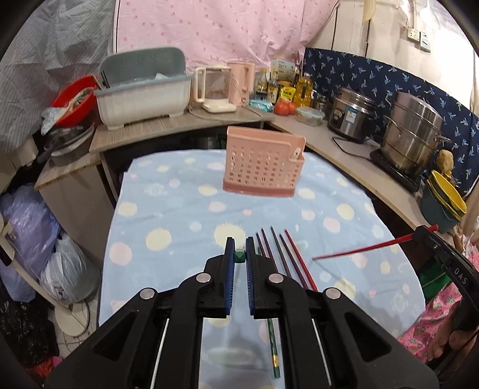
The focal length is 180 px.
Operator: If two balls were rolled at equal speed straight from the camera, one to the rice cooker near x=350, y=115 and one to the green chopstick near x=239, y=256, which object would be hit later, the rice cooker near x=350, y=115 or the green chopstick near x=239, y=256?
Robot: the rice cooker
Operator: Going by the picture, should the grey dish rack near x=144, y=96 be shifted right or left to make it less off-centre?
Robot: right
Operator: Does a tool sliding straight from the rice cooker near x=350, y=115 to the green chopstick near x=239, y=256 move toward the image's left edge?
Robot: yes
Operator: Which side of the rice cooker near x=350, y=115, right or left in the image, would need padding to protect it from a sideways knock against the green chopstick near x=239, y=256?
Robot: left
